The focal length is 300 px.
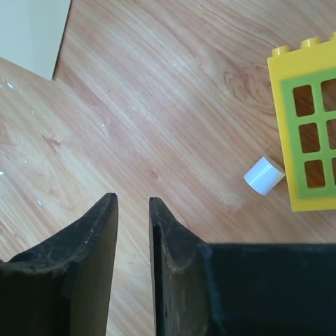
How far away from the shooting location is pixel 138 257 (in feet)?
0.933

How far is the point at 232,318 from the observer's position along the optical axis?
3.0 centimetres

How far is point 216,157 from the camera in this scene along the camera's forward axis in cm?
23.8

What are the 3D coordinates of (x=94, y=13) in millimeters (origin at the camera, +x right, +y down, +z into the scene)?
(-62, -129, 246)

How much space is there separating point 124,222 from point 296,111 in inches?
6.89

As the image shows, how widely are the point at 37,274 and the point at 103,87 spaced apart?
0.233m

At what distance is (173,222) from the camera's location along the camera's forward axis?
0.104 m

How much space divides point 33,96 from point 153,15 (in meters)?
0.142

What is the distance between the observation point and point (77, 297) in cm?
7.0

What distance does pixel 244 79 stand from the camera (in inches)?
8.62

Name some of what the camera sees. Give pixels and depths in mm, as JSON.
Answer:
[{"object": "envelope", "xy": [23, 31], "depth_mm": 272}]

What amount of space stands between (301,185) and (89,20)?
21.0 centimetres

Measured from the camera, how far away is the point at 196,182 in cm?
24.8

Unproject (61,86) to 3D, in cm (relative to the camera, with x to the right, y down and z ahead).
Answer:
(-9.9, -7.6, 27.2)

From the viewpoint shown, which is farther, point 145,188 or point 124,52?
point 145,188

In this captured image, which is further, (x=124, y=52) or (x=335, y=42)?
(x=124, y=52)

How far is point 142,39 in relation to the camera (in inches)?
9.33

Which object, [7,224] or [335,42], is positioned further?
[7,224]
